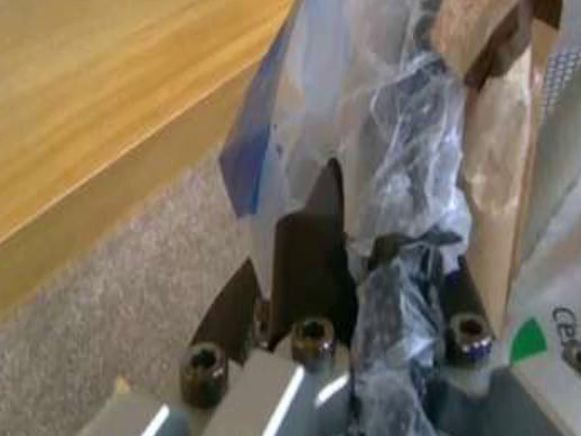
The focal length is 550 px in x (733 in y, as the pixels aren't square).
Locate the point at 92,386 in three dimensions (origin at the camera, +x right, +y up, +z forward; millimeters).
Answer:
(-132, -84, 368)

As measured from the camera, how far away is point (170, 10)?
17.54 inches

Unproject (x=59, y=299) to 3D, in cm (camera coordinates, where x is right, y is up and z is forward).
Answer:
(-16.1, -4.3, 38.5)

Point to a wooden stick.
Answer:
(502,27)

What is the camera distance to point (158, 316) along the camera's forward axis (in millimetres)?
408

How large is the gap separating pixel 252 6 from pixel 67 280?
0.234 m

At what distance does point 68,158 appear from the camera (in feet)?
1.154

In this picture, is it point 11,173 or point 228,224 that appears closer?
point 11,173

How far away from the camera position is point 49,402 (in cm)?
35.3

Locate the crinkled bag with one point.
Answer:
(394, 81)

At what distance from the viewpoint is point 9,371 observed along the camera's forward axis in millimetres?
352

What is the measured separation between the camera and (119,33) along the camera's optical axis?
0.413 m

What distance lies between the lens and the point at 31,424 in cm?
34.4

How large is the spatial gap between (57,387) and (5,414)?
0.032m

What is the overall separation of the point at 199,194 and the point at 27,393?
0.182 metres

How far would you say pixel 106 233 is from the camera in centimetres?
41.9

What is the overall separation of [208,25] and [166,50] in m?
0.048
